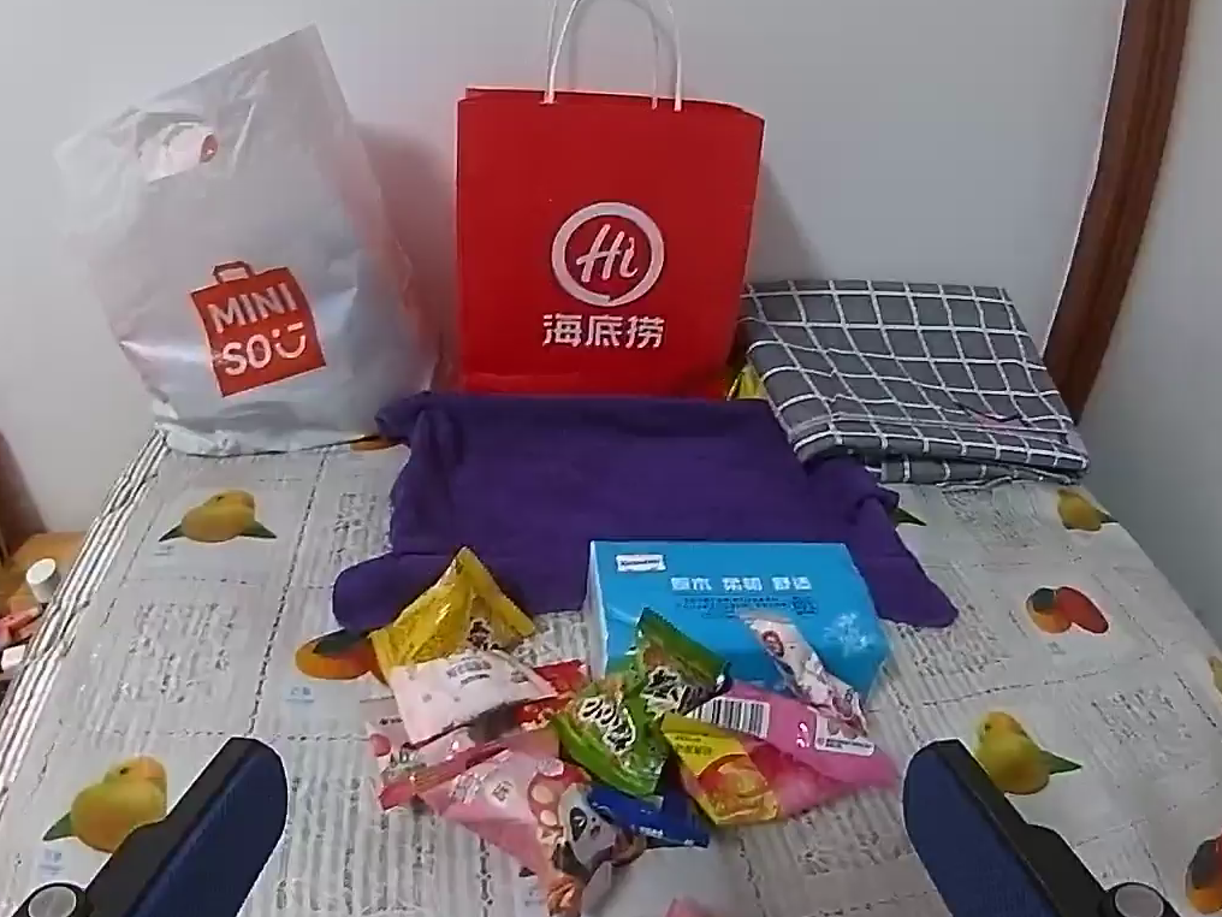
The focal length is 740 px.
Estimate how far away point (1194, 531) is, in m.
0.601
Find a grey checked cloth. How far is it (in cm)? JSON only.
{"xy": [933, 385], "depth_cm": 64.1}
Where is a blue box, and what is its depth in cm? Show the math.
Pixel: (693, 586)
Opposite edges: (586, 602), (878, 620)
Apparent size = sqrt((878 - 586)^2 + (620 - 602)^2) = 293 px
Real size ≈ 15.8 cm
Depth = focal length * real size / apparent size = 740 * 15.8 / 293 = 39.9 cm
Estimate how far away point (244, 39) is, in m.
0.467
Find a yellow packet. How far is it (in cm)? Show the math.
Pixel: (460, 613)
Opposite edges: (412, 664), (500, 587)
Apparent size = sqrt((500 - 412)^2 + (664 - 587)^2) = 117 px
Real size ≈ 6.4 cm
Depth = focal length * real size / apparent size = 740 * 6.4 / 117 = 40.5 cm
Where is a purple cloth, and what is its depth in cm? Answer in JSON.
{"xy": [512, 477], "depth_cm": 55.3}
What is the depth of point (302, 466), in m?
0.552
